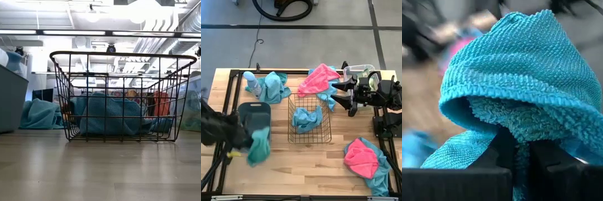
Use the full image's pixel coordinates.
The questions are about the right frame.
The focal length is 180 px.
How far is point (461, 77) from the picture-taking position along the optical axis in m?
0.083

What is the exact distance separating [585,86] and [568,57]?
1.8 cm

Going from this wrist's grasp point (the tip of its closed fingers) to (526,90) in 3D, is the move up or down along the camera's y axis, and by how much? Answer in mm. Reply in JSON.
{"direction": "up", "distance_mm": 25}

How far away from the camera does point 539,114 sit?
8.7cm

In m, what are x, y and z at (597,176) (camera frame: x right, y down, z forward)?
(0.019, 0.015, 0.036)

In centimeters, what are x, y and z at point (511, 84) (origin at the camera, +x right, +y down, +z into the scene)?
(0.4, -0.7, 8.1)

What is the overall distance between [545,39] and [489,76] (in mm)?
38

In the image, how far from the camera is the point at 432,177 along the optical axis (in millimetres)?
34

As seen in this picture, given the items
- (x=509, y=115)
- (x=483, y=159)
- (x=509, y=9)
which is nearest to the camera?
(x=483, y=159)

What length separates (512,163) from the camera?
0.063 metres

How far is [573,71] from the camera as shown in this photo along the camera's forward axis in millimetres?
93

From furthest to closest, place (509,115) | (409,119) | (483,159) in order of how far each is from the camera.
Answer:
(409,119) > (509,115) > (483,159)

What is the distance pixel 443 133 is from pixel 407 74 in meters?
0.328

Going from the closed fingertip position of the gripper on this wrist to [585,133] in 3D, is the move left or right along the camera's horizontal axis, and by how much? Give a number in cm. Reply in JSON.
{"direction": "right", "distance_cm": 3.1}

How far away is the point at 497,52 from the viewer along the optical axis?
0.299 feet

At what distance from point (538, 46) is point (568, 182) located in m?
0.070

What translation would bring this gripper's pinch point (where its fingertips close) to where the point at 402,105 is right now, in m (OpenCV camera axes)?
(-0.355, -0.002, 0.509)

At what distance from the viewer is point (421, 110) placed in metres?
0.597

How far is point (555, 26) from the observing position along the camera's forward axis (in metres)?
0.101

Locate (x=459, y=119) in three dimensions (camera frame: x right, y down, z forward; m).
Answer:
(-0.024, 0.011, 0.100)

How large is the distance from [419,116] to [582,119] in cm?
59.0

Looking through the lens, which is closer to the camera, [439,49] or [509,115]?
[509,115]

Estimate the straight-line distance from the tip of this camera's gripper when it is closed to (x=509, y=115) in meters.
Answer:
0.025

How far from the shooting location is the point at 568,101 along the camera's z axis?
0.257 feet

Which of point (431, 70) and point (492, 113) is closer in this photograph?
point (492, 113)

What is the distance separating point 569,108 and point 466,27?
706 millimetres
